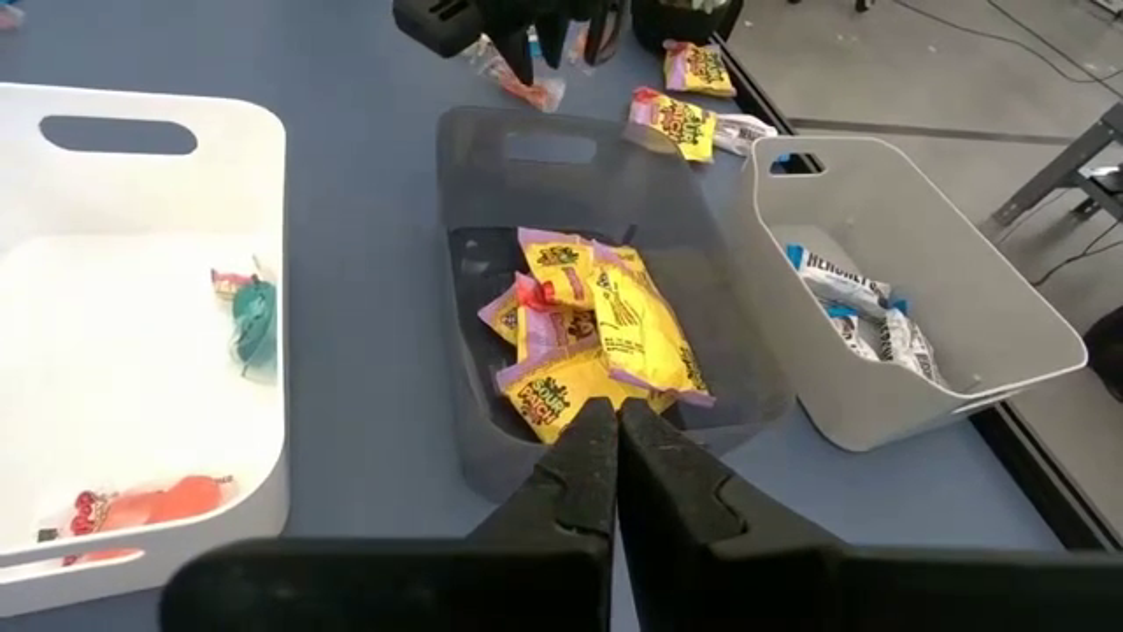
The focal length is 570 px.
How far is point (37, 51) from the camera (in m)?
0.351
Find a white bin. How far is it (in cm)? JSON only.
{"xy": [134, 409], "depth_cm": 23.9}
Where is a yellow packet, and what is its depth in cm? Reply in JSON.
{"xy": [679, 120], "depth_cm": 46.6}
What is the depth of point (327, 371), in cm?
27.5
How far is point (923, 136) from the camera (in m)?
2.501
